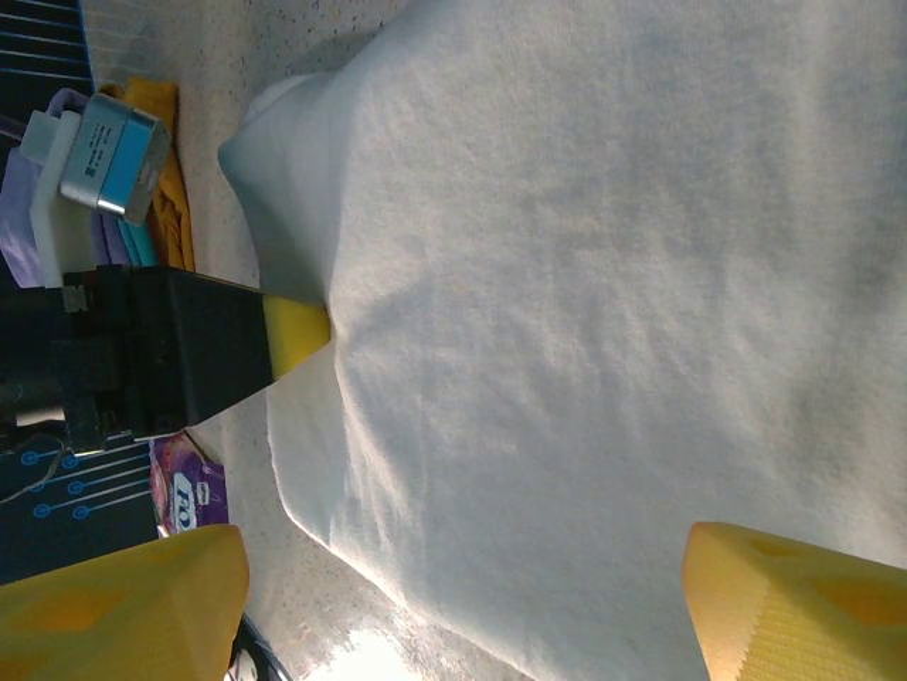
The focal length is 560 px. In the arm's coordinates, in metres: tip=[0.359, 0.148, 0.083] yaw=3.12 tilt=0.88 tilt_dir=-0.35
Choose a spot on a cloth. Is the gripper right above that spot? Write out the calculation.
Cloth: pixel (597, 233)
Where the gripper would land: (679, 442)
Error right in the picture ≈ -0.026 m
Error up in the picture ≈ 0.051 m
Picture right, in the arm's axes = (cos(yaw), sin(yaw)) = (cos(3.12), sin(3.12)) = (-1.000, 0.022)
Picture up, in the arm's axes = (-sin(yaw), cos(yaw)) = (-0.022, -1.000)
Move = error right × picture right + error up × picture up = -0.026 × (-1.000, 0.022) + 0.051 × (-0.022, -1.000) = (0.025, -0.052) m
New position = tip + move = (0.359, 0.148) + (0.025, -0.052) = (0.384, 0.096) m
Length of the move = √(0.025² + (-0.052)²) = 0.058 m
Lined up (within 0.02 m)? 0.058 ≥ 0.02, so no
